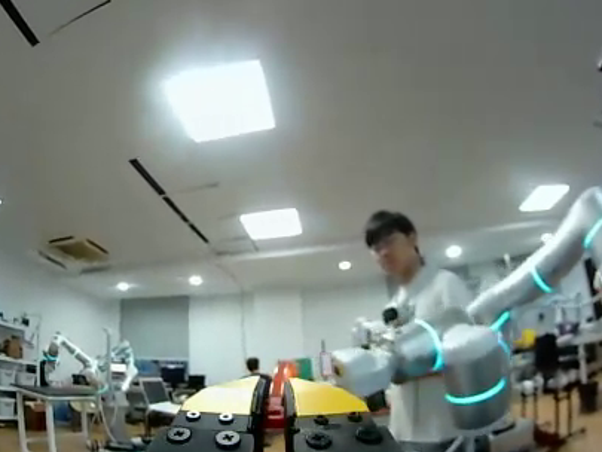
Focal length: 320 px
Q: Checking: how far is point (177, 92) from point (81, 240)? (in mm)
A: roughly 2724 millimeters
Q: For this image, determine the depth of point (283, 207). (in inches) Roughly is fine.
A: roughly 127 inches
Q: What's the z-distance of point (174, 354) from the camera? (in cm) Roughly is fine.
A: roughly 490 centimeters
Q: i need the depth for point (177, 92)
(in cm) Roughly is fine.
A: roughly 169 centimeters
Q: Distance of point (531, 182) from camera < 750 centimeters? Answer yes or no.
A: yes
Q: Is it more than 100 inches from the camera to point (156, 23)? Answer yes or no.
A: no
